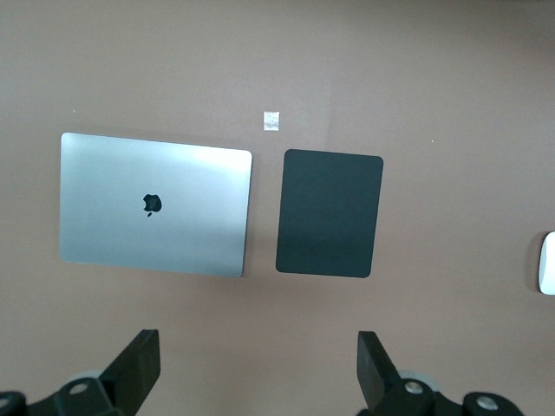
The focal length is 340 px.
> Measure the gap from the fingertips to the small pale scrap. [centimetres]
43.3 centimeters
